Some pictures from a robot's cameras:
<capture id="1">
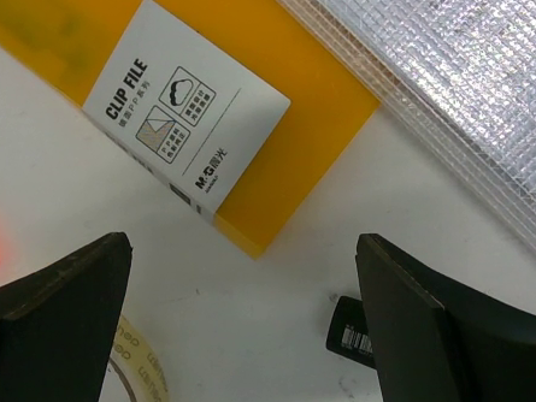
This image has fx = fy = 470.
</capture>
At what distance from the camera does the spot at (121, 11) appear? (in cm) 18.2
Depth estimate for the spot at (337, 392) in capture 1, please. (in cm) 20.0
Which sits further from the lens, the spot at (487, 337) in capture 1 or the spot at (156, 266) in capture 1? spot at (156, 266) in capture 1
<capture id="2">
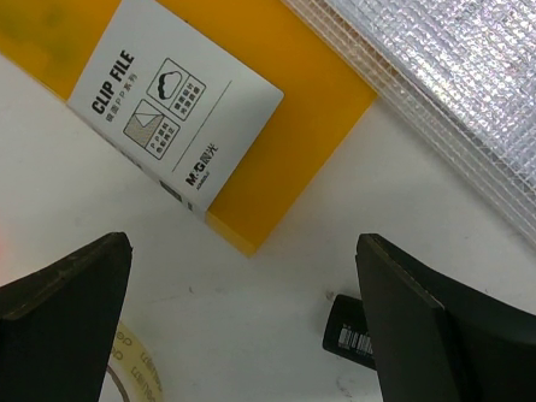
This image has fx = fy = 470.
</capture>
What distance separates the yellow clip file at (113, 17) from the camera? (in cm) 17.1
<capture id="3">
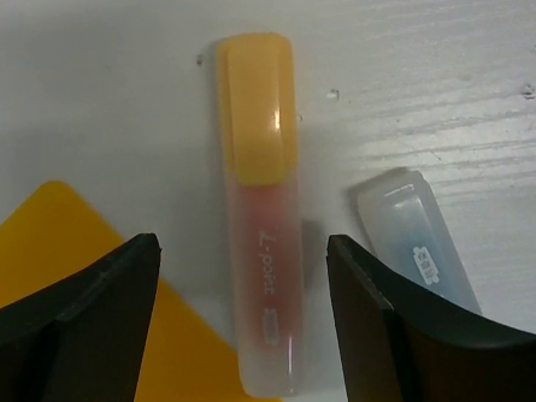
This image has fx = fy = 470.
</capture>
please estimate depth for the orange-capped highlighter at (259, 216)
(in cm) 14.4
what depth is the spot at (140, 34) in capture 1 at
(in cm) 17.8
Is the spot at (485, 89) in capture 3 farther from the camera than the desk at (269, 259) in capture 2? No
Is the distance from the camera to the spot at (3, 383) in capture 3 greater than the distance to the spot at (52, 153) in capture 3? No
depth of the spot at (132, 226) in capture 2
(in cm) 20.5
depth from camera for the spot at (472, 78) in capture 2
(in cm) 14.6
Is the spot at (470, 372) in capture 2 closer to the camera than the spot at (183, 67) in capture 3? Yes
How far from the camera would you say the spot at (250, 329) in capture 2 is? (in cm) 20.0
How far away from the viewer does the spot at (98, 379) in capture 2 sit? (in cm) 12.3
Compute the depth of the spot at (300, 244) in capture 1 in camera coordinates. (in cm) 18.9
